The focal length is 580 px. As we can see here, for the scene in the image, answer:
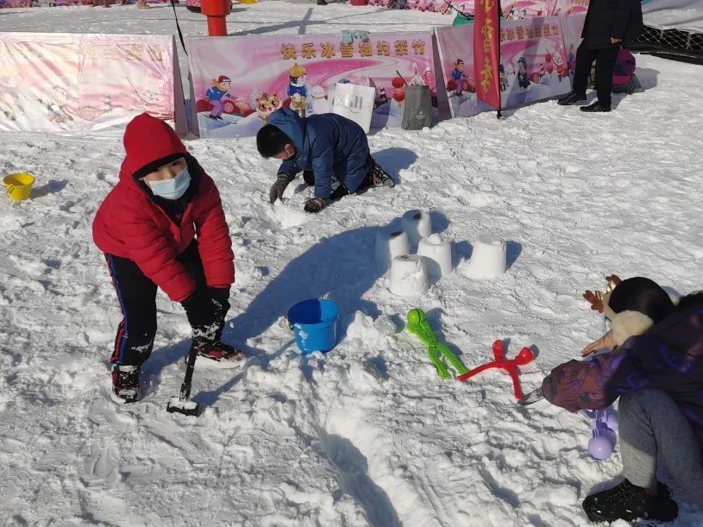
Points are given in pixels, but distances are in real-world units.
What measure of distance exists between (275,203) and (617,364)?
130 inches

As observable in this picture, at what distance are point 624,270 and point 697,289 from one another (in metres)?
0.43

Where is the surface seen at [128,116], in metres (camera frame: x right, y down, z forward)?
(-2.21, -1.47, 5.89)

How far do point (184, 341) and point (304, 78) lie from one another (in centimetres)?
365

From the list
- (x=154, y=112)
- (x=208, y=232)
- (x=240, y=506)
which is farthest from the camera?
(x=154, y=112)

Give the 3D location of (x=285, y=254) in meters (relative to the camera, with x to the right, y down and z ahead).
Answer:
(-0.44, -0.07, 4.00)

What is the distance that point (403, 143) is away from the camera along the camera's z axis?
5.86 meters

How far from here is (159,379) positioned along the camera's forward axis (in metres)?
2.91

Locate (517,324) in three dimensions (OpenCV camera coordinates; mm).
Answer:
(927, 340, 3175)

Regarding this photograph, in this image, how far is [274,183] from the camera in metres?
4.92

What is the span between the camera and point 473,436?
97.0 inches

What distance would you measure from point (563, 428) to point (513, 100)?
5349mm

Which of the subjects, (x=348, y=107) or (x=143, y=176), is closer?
(x=143, y=176)

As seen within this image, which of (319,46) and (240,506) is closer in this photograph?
(240,506)

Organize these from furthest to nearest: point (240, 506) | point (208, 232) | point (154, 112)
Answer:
1. point (154, 112)
2. point (208, 232)
3. point (240, 506)

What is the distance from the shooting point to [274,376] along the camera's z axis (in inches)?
111

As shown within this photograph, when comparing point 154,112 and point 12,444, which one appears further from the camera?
point 154,112

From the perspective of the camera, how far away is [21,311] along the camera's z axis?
3419 millimetres

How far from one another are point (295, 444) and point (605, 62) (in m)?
5.93

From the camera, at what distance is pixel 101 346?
315 centimetres

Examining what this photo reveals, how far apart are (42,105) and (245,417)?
4.80m

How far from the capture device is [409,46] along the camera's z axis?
624 cm

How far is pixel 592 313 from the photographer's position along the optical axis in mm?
3222
